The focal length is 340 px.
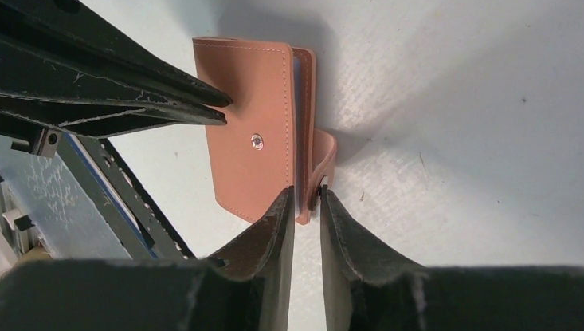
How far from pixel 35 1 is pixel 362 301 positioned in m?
0.157

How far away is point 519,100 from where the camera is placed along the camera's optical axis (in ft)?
0.396

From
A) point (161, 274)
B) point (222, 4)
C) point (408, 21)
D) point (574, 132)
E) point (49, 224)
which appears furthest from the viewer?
point (49, 224)

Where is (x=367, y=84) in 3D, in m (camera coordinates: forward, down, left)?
(0.156, -0.037, -0.035)

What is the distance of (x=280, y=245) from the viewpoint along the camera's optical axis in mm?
87

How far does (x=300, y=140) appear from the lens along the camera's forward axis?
177mm

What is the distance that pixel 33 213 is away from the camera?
0.705m

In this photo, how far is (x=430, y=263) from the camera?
0.172 meters

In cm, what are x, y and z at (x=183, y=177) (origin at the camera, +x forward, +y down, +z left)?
(29.4, 1.0, 9.0)

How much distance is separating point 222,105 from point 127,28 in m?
0.137

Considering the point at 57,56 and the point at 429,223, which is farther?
the point at 429,223

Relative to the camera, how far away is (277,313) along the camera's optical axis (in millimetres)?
75

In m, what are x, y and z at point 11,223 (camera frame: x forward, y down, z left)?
(0.770, 0.125, 0.603)

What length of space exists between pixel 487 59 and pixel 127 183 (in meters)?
0.347

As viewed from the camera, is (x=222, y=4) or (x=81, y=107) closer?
(x=81, y=107)

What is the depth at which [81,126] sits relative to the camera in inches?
7.29

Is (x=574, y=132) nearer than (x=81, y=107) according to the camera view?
Yes

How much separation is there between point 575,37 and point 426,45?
1.90 inches

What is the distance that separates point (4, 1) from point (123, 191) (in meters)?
0.282

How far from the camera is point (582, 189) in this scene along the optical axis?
0.119m

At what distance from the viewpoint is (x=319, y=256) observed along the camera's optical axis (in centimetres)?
22.5

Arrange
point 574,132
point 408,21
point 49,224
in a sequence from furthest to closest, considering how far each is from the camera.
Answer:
point 49,224 → point 408,21 → point 574,132

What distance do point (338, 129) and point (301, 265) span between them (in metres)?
0.110
